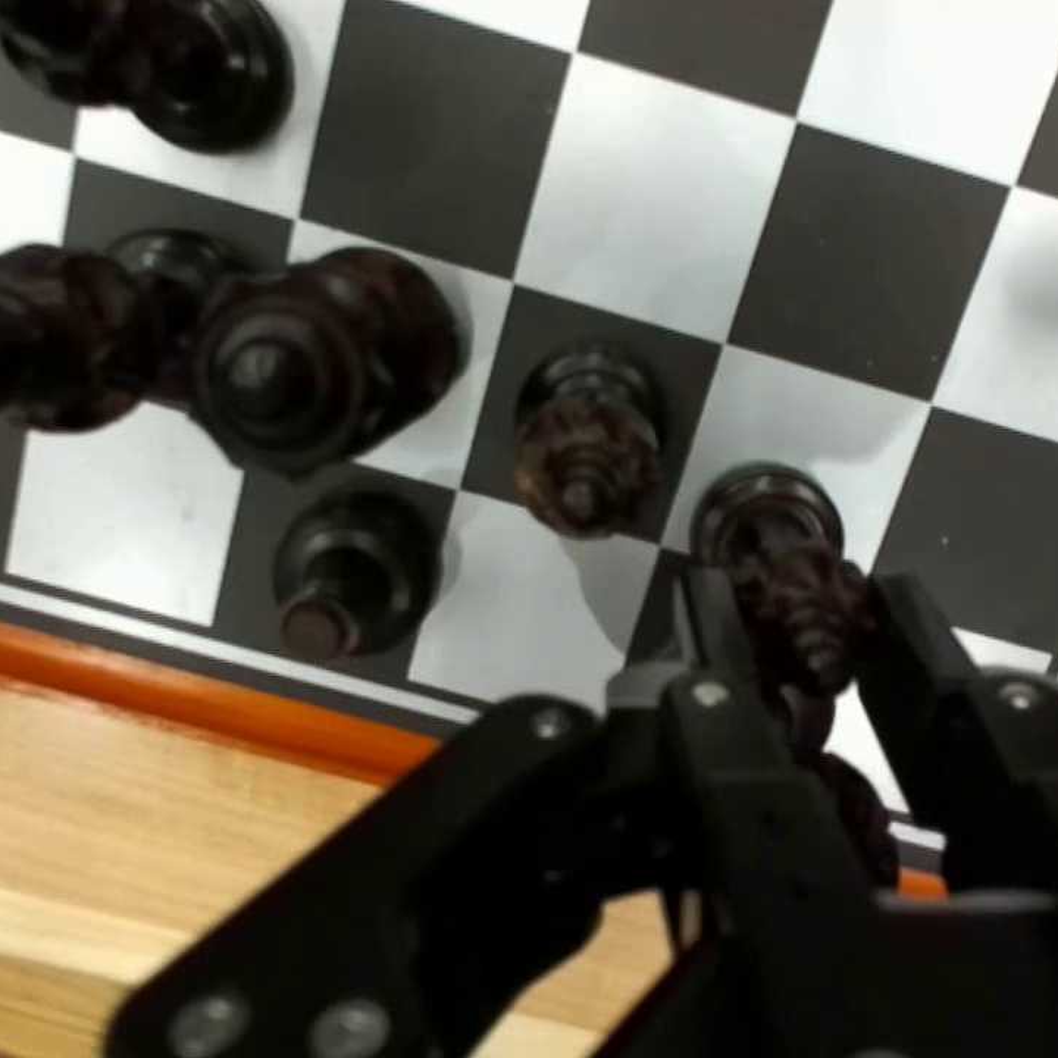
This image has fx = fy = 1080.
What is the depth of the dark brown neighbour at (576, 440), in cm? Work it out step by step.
Physical size ≈ 2.1 cm
Edges: (513, 437), (663, 446)
Size in the image = √((663 - 513)² + (446 - 437)²) = 150 px
Depth = focal length × physical size / size in the image = 1080 × 2.1 / 150 = 15.1 cm
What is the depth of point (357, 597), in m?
0.187
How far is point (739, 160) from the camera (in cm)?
18.7
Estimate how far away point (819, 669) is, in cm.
15.2
